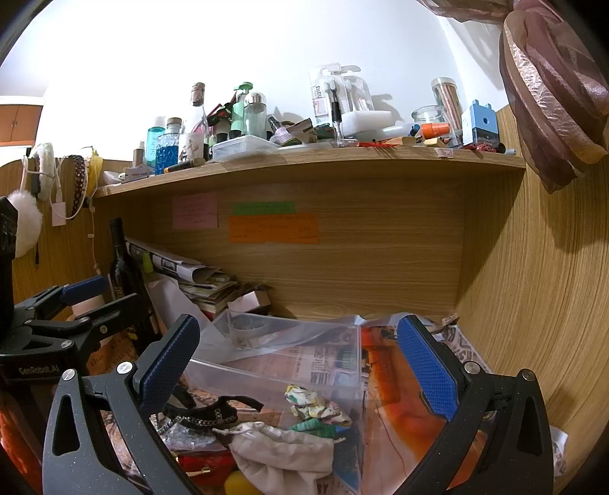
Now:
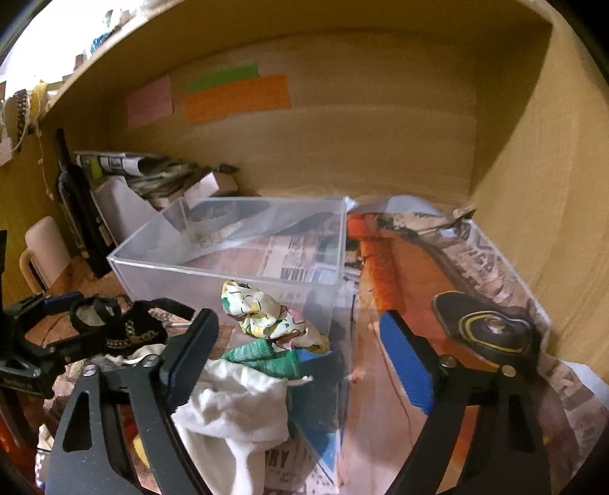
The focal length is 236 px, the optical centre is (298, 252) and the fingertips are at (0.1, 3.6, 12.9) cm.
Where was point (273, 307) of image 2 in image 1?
[321, 400]
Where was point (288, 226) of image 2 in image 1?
[312, 337]
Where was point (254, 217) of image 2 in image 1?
[287, 330]
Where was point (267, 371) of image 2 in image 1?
[318, 435]
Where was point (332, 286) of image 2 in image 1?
[353, 387]
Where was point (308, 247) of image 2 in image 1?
[329, 356]
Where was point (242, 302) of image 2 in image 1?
[305, 398]
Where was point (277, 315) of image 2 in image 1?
[324, 405]
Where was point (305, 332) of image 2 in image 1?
[339, 414]
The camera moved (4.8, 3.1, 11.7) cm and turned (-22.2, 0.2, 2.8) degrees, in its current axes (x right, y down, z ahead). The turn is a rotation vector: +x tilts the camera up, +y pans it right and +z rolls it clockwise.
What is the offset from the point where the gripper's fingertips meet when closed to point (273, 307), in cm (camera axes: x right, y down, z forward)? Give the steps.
In image 1: (321, 400)
Lens distortion: too large to triangulate
Estimated depth ≈ 15.2 cm
Right of the camera = (x − centre x) × depth ÷ focal length = (273 − 298) × 15.2 ÷ 236 = -1.6 cm
Down from the camera = (y − centre y) × depth ÷ focal length = (307 − 252) × 15.2 ÷ 236 = 3.5 cm
Offset = (right, down, depth) − fingertips = (-1.6, 3.5, 15.2) − (0.1, 3.6, 12.9) = (-1.7, -0.1, 2.3) cm
Between the fingers? no
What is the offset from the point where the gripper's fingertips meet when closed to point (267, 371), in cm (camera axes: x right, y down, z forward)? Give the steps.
In image 1: (318, 435)
Lens distortion: too large to triangulate
Estimated depth ≈ 13.8 cm
Right of the camera ≈ -2.1 cm
Down from the camera ≈ 7.7 cm
Offset = (right, down, depth) − fingertips = (-2.1, 7.7, 13.8) − (0.1, 3.6, 12.9) = (-2.2, 4.1, 0.9) cm
Between the fingers? no
